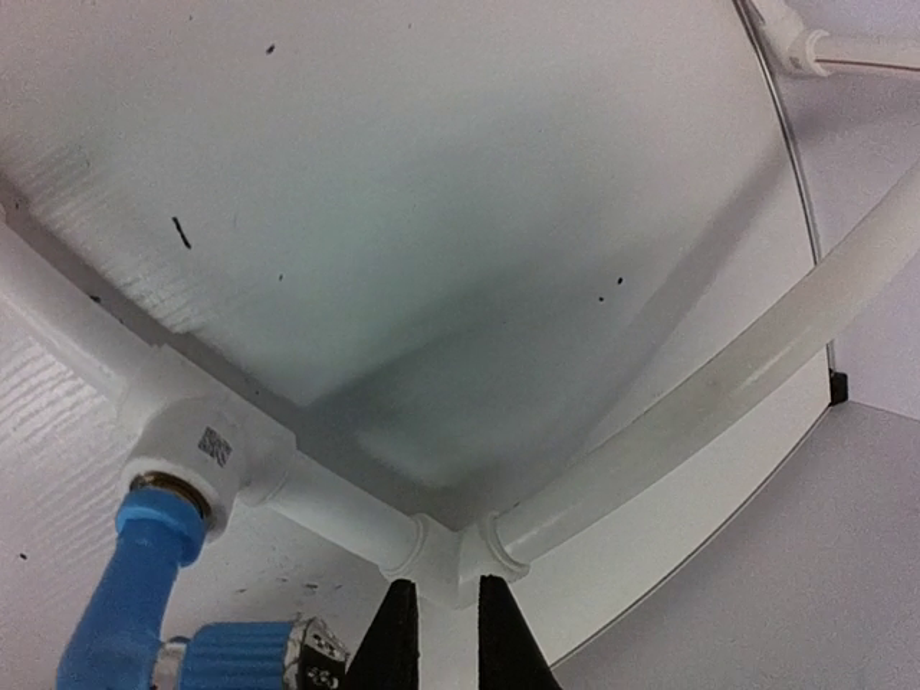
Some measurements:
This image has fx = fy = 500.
Query: How far sideways, vertically and forward or back is the white pipe near (812, 312) from the tool tip? Use millimeters. Positive means right and down and forward.
Result: (128, -34, 73)
